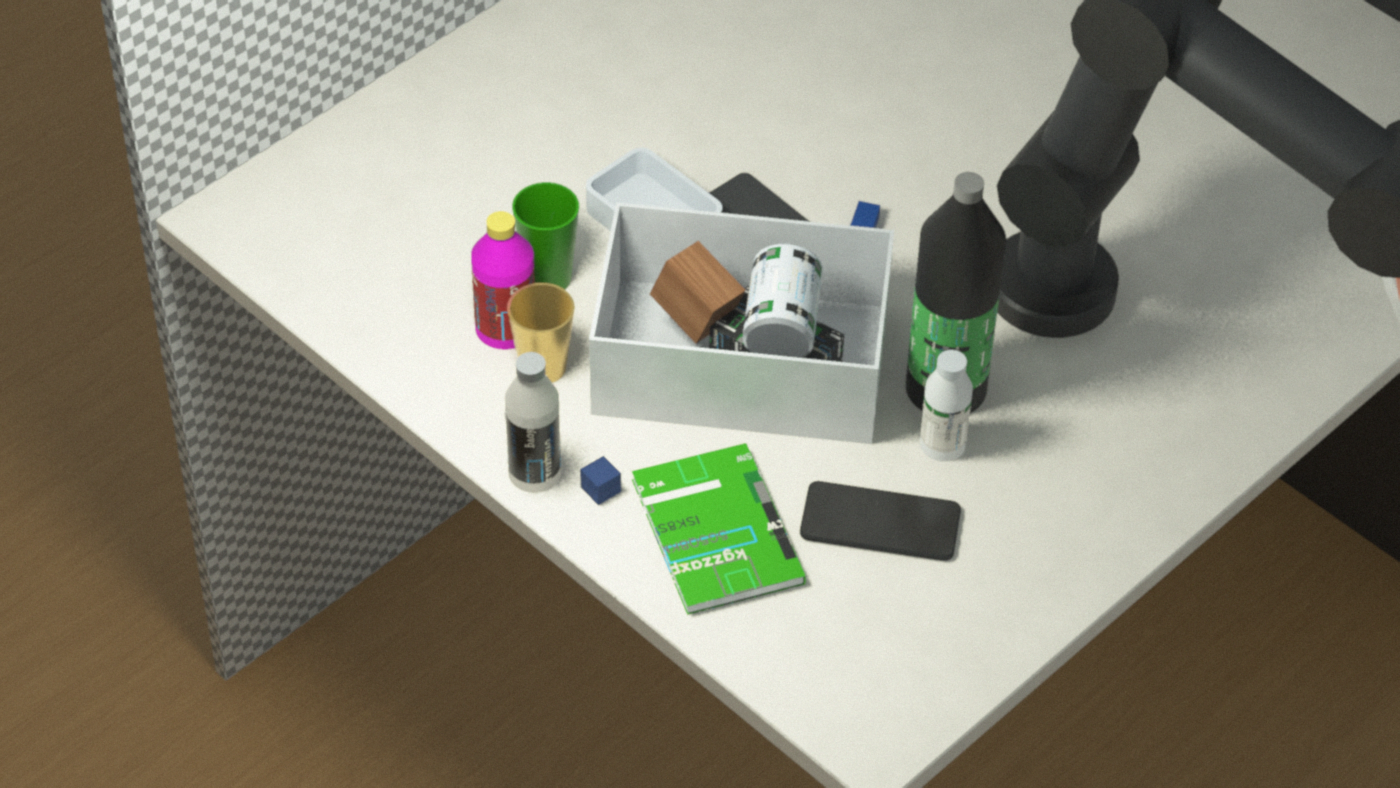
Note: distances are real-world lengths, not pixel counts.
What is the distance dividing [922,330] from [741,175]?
0.40m

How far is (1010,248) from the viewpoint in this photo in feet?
11.32

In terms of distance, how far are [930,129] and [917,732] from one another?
2.779ft

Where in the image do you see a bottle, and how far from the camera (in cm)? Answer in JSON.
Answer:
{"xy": [498, 278], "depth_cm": 330.4}

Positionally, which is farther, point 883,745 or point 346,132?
point 346,132

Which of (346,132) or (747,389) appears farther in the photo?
(346,132)

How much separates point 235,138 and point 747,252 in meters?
0.61

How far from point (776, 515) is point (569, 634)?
1.05 m

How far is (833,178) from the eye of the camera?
3.57 m

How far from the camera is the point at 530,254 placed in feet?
10.89

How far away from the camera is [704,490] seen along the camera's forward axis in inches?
127.78

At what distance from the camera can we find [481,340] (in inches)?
133.65

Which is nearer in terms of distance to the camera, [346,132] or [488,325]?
[488,325]

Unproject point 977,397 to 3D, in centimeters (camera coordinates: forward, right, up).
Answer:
(332.8, 29.5, -0.4)

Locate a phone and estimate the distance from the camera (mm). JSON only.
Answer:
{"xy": [880, 520], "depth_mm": 3231}

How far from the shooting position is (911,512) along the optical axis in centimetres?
323.9

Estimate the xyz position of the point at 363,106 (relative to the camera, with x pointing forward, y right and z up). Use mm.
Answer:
(3634, -390, 333)

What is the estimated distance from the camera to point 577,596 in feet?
13.98

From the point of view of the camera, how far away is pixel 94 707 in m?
4.13
